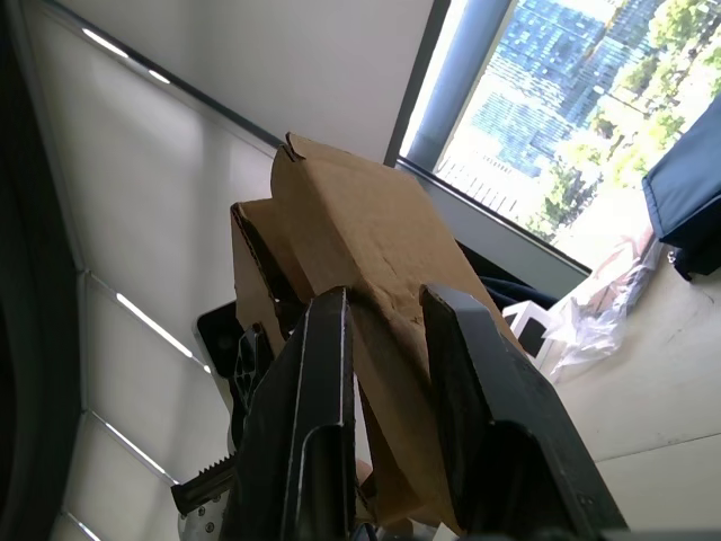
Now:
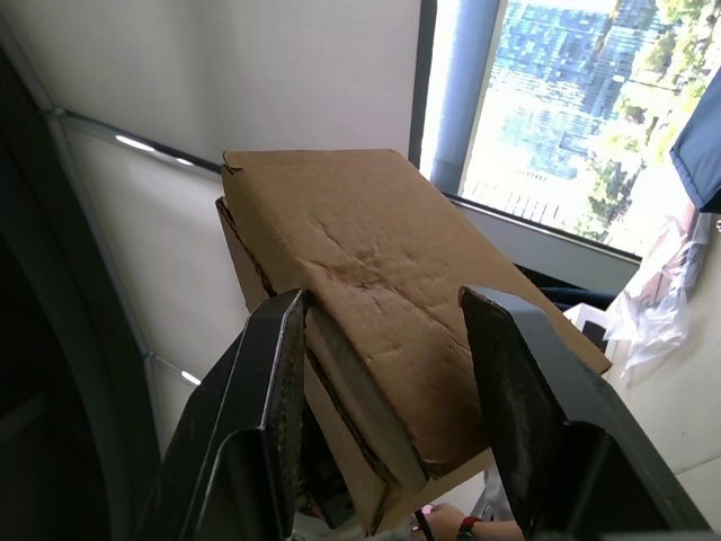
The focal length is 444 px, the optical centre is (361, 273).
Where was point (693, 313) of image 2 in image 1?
[628, 329]
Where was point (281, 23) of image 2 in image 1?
out of view
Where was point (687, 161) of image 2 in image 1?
[657, 192]
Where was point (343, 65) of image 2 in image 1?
[348, 15]
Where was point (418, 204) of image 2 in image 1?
moved
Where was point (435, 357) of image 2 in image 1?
moved
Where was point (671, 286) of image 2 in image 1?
[616, 302]
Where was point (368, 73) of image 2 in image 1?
[373, 30]
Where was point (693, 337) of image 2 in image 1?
[624, 350]
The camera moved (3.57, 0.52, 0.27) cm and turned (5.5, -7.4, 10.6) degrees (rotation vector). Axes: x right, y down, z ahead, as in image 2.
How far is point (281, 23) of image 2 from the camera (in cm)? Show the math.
Match in image 1: out of view, so can't triangulate
Depth by eye ≈ 79.9 cm
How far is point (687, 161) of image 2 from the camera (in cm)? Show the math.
Match in image 1: (657, 192)
Lens distortion: small
Without the rotation = (657, 192) rotated by (-5.5, 7.4, -10.6) degrees = (722, 167)
Shift in x = 722 - 687 = 35 px
Pixels from centre = 722 - 361 = 361 px
Depth = (focal length * move right - pixels from centre * move ahead) / shift = (444 * 3.57 - 361 * 0.27) / 35 = (1585.08 - 97.47) / 35 = 1487.61 / 35 = 42.5 cm
